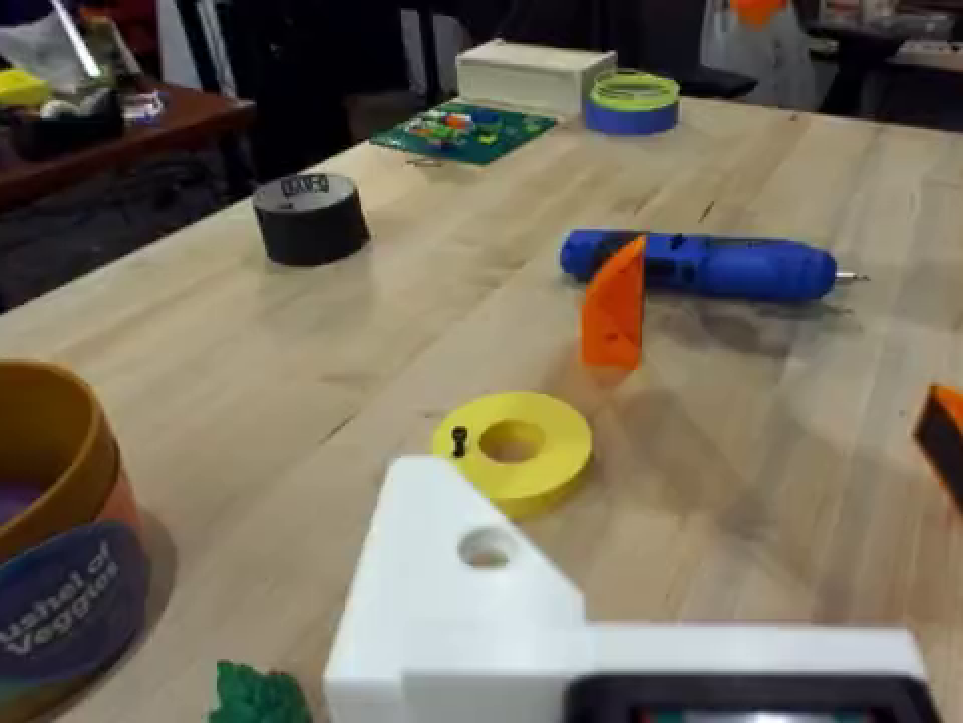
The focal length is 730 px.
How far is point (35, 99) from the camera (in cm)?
134.5
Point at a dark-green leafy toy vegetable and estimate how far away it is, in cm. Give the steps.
Position in the image: (267, 691)
Opposite edges: (217, 691), (301, 691)
Size in the image = 301 − 217 = 84 px
True size ≈ 3.1 cm
Depth = focal length × true size ÷ size in the image = 730 × 3.1 ÷ 84 = 26.9 cm
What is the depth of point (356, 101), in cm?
251.8
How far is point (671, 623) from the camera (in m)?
0.332
